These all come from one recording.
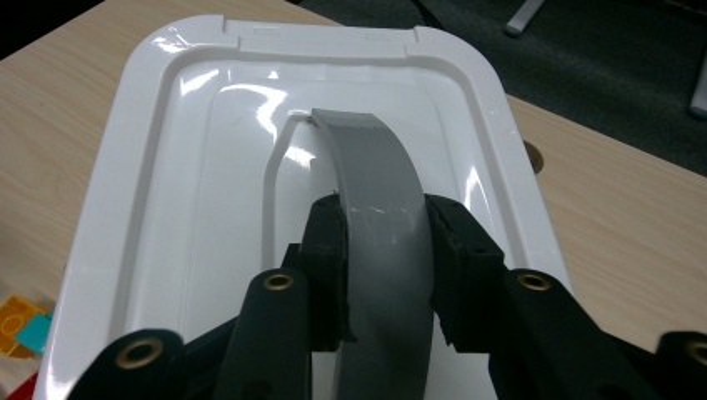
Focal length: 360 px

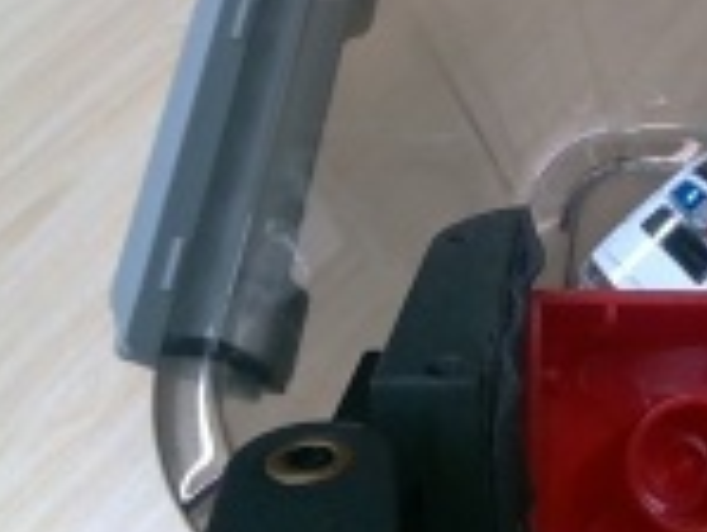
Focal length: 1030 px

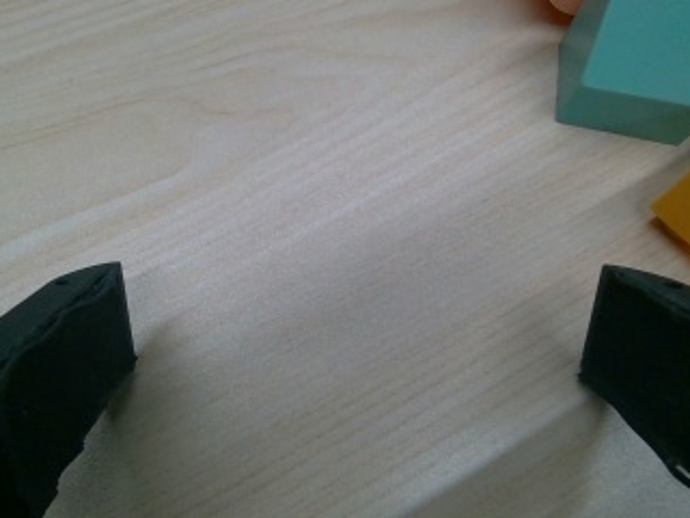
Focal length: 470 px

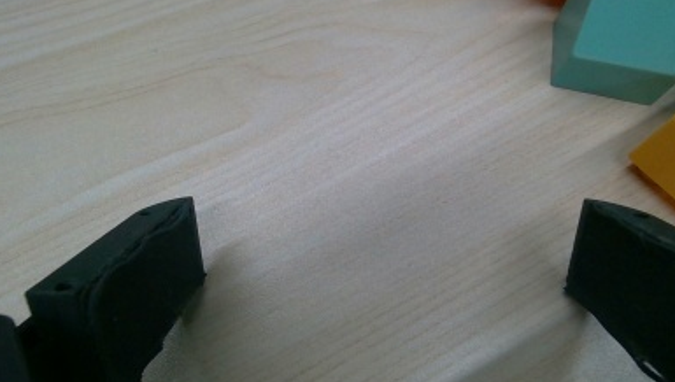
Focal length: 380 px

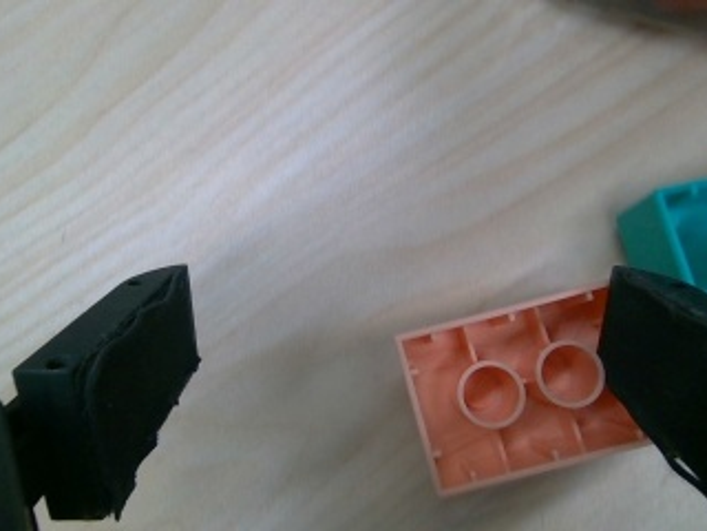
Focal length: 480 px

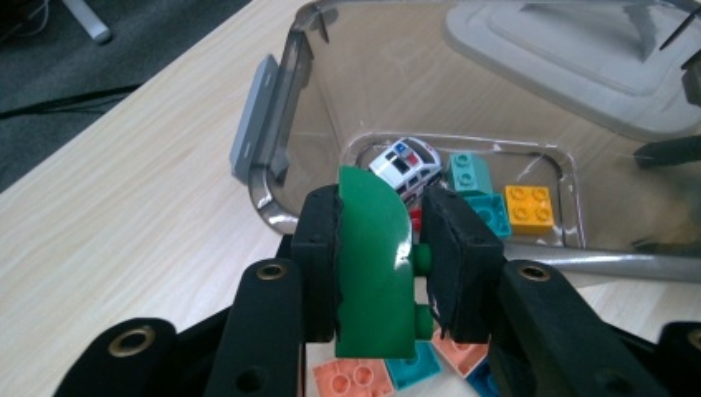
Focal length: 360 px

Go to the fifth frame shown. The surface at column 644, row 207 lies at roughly 103 millimetres from the camera.
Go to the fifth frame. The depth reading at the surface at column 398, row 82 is 133 millimetres.
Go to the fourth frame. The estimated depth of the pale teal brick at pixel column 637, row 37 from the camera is 105 millimetres.
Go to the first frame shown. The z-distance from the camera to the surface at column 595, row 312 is 305 millimetres.
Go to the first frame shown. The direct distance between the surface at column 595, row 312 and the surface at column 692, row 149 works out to 1419 millimetres.
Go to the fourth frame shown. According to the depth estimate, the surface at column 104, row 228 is 105 millimetres from the camera.
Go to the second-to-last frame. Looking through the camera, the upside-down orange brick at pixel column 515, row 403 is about 102 millimetres away.
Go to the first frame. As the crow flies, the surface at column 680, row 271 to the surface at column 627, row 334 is 93 millimetres.
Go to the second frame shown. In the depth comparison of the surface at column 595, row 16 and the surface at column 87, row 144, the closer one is the surface at column 595, row 16.
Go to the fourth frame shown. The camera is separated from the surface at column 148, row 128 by 119 millimetres.
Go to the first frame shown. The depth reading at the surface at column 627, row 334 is 297 millimetres.
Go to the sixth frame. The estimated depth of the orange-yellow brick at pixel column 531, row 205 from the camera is 265 millimetres.
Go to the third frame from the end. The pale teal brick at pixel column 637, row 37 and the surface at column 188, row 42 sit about 141 millimetres from each other.
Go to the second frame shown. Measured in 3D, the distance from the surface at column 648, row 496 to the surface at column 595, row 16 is 202 millimetres.
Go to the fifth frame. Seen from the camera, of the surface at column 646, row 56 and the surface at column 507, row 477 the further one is the surface at column 646, row 56.
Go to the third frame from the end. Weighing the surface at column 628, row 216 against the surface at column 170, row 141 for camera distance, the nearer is the surface at column 628, row 216.
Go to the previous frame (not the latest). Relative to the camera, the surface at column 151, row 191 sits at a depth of 134 millimetres.
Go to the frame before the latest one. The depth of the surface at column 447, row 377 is 108 millimetres.
